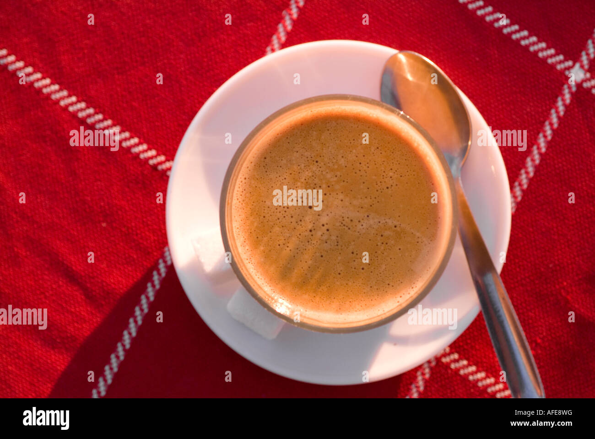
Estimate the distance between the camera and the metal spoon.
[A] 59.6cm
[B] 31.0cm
[B] 31.0cm
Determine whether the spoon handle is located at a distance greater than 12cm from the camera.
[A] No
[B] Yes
[B] Yes
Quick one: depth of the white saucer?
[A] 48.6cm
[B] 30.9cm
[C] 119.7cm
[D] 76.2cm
[B] 30.9cm
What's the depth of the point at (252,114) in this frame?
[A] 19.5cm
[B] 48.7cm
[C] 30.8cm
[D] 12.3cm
[C] 30.8cm
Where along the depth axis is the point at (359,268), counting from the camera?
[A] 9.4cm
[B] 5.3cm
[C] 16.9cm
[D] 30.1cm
[D] 30.1cm
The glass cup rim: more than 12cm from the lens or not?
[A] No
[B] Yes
[B] Yes
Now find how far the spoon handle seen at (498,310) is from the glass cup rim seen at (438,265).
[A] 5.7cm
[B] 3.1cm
[B] 3.1cm
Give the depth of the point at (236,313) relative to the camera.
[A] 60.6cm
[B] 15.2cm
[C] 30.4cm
[C] 30.4cm
